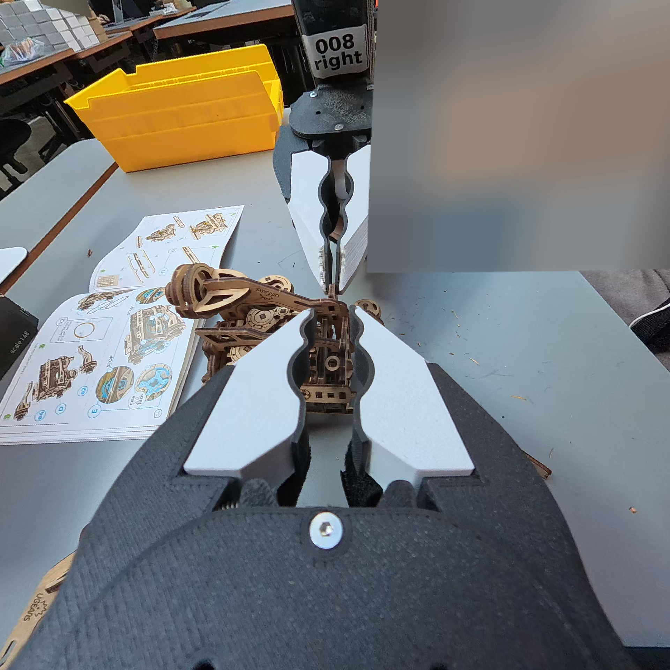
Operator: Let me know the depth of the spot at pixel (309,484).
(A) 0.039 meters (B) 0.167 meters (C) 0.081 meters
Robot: B
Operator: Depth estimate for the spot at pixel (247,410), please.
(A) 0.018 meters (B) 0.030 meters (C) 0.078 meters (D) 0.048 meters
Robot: C
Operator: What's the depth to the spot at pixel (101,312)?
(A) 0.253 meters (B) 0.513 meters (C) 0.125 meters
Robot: A
